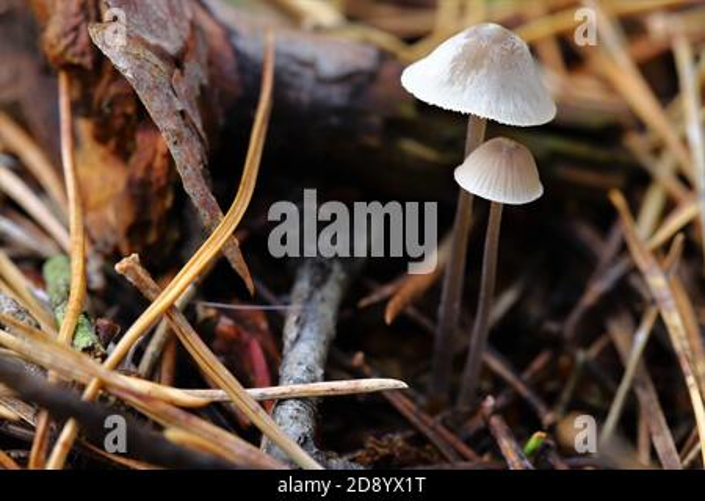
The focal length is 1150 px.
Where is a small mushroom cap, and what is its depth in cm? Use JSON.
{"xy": [483, 77], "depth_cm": 11.6}
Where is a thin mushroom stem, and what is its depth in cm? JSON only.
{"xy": [455, 274], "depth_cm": 13.1}
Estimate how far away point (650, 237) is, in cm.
15.8
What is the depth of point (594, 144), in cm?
16.3
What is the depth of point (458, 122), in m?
0.154
